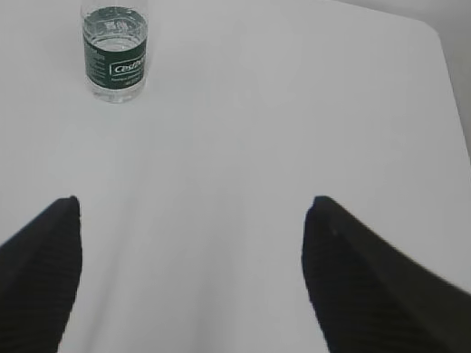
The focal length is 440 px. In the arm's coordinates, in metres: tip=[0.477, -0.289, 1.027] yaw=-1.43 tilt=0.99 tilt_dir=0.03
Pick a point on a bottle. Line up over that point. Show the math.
Bottle: pixel (113, 11)
Going straight down, the gripper lands at: (132, 332)
Gap right in the picture: about -0.034 m
Gap up in the picture: about 0.240 m
Picture right, in the arm's axes = (cos(yaw), sin(yaw)) = (cos(-1.43), sin(-1.43)) = (0.140, -0.990)
Picture up, in the arm's axes = (-sin(yaw), cos(yaw)) = (0.990, 0.140)
Move = gap right * picture right + gap up * picture up = -0.034 * (0.140, -0.990) + 0.240 * (0.990, 0.140) = (0.233, 0.067) m
New position = tip + move = (0.477, -0.289) + (0.233, 0.067) = (0.710, -0.222) m
Distance to move = sqrt(0.233^2 + 0.067^2) = 0.242 m
Lined up to begin with (within 0.02 m)? 0.242 >= 0.02, so no
